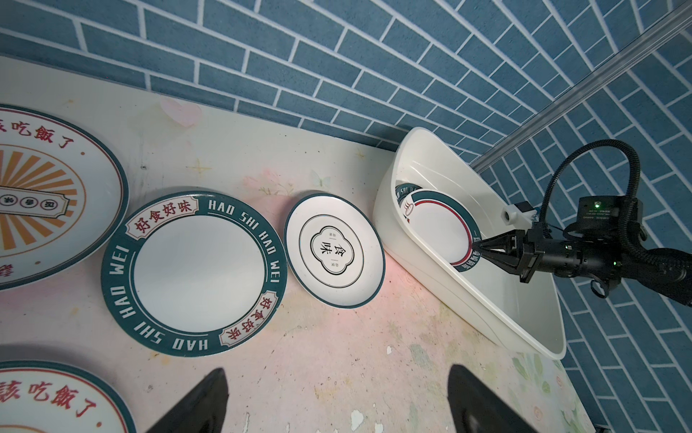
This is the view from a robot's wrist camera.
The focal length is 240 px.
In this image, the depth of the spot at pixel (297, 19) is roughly 33.0 cm.
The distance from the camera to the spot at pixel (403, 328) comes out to 39.3 cm.
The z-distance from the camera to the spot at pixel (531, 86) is 55.2 cm.
